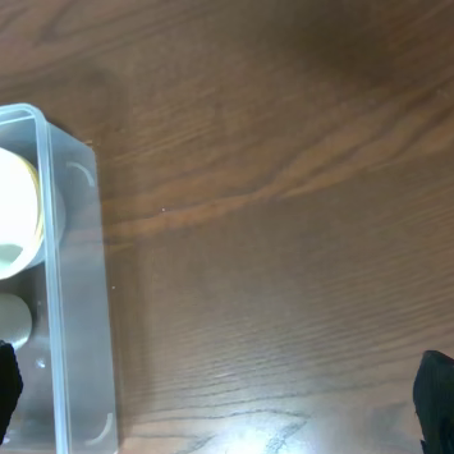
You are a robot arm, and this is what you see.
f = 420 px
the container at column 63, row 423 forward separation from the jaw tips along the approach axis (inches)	5.4
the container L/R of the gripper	left
